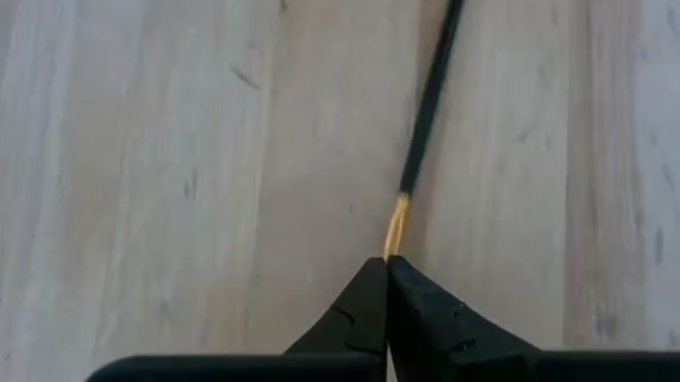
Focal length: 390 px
Out of the spot at pixel (104, 68) and the spot at pixel (445, 280), closest to the camera is the spot at pixel (445, 280).
The estimated depth of the spot at pixel (510, 69) from the camera is 12.1 cm.
From where the picture was taken, the spot at pixel (100, 89) is about 13.1 cm away.
The spot at pixel (119, 37) and the spot at pixel (510, 69) sit about 13.0 cm from each other.
Along the camera's viewing axis, the spot at pixel (649, 211) is 11.4 cm out.
